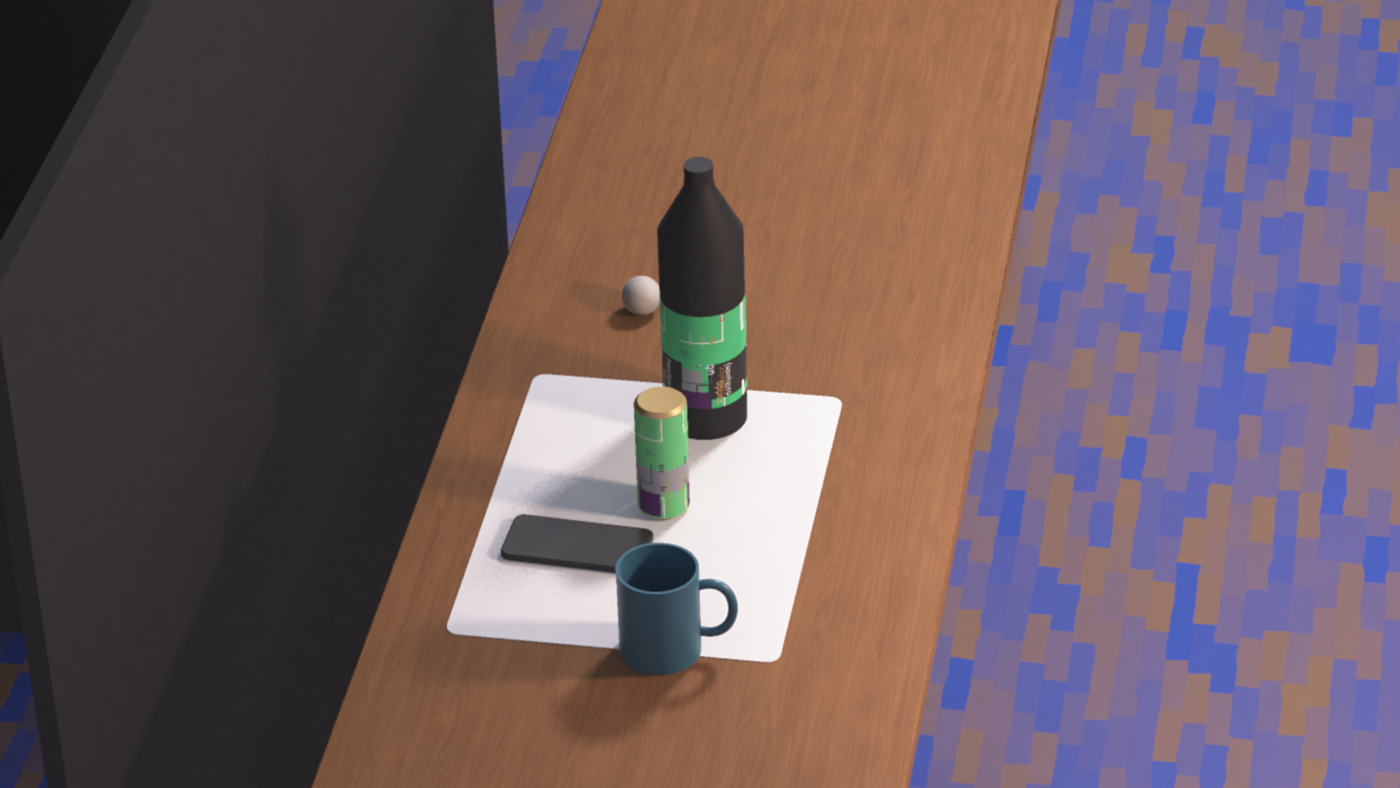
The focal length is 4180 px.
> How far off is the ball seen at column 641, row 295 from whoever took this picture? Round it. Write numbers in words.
four hundred fifty-one centimetres
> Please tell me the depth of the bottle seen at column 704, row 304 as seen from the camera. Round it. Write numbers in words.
four hundred twenty-five centimetres
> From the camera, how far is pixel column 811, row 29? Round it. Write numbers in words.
five hundred two centimetres
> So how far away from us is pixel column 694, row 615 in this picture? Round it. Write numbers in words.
four hundred two centimetres
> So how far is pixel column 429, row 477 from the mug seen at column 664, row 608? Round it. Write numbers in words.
forty-two centimetres
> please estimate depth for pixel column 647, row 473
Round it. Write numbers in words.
four hundred twenty centimetres
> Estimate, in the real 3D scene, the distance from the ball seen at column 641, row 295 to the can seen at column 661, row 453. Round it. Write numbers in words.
thirty-seven centimetres
